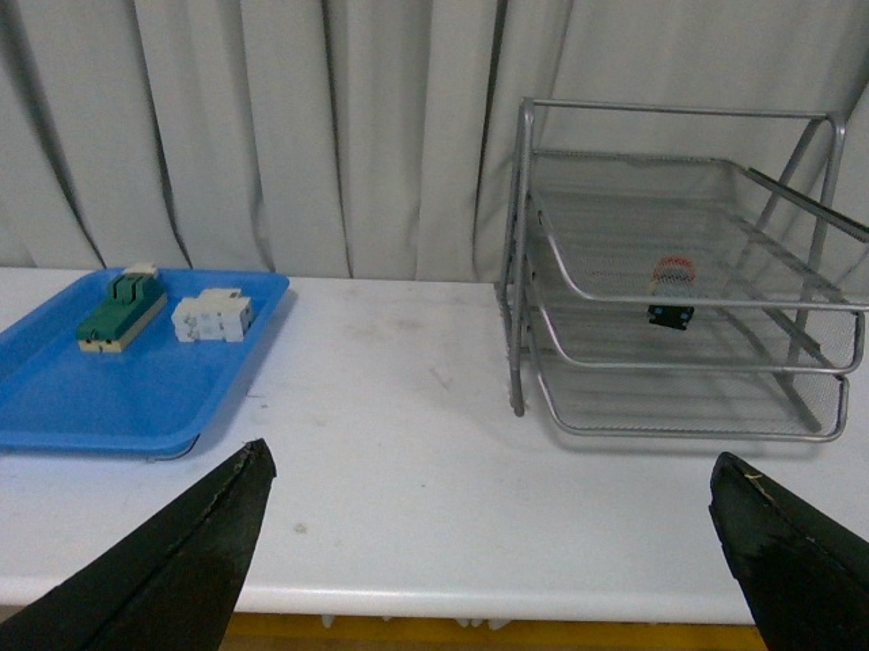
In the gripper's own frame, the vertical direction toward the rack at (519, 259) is down.
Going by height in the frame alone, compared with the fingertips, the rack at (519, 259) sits higher.
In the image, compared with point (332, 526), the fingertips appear higher.
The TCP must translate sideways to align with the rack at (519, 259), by 7.4 cm to the right.
